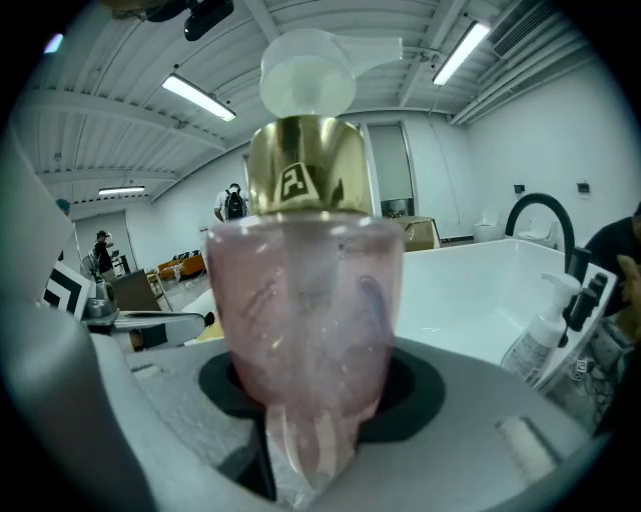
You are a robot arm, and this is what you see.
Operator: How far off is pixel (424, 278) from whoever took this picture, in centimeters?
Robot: Approximately 73.0 centimeters.
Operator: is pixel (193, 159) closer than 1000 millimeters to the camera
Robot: No.
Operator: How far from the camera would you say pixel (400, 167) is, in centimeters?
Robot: Approximately 267.8 centimeters.
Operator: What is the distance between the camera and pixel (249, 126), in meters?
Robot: Approximately 2.390 meters.
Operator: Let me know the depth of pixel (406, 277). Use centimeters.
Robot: Approximately 75.0 centimeters.
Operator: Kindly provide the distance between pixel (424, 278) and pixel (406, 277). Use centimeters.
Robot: Approximately 10.7 centimeters.
